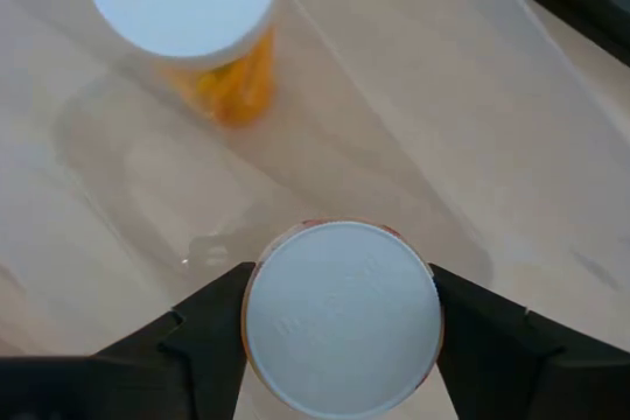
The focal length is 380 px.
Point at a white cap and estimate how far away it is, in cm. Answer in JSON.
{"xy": [343, 319], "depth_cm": 8.3}
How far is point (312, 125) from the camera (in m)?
0.16
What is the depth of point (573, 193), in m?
0.17
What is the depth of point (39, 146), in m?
0.16
